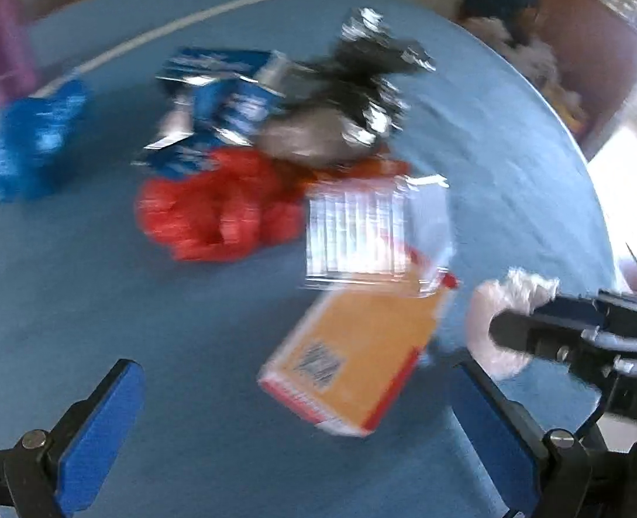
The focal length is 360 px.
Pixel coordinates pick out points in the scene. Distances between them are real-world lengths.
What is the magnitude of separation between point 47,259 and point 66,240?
1.8 cm

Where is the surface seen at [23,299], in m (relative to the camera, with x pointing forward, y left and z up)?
(0.160, 0.175, -0.025)

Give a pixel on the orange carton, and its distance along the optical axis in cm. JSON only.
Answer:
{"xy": [354, 361], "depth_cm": 14.1}

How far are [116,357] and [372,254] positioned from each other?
13.9cm

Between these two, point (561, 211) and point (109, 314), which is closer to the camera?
point (109, 314)

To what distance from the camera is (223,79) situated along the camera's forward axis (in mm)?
218

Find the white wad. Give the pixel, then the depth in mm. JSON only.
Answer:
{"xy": [485, 324], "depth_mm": 168}

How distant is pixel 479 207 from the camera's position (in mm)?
263

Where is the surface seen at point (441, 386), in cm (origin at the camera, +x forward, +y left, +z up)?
(18.4, -7.0, -7.0)

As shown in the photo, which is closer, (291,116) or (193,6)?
(291,116)

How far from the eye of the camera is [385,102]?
0.657ft

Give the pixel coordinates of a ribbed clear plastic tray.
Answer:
(365, 232)

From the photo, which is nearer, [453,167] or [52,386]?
[52,386]

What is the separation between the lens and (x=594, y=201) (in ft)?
1.050

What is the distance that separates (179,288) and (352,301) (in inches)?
3.76

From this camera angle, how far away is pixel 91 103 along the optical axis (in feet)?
0.831

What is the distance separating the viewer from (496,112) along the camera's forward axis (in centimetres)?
35.8

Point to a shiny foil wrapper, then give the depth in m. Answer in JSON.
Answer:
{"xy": [342, 103], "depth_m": 0.184}

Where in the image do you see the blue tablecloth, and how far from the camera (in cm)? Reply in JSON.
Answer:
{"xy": [3, 326], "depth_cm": 14.9}

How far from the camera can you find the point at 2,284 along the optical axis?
16.0 centimetres

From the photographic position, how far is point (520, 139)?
340mm

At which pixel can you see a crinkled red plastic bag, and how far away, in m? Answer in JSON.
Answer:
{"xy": [213, 215], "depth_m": 0.169}

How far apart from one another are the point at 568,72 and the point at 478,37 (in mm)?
437
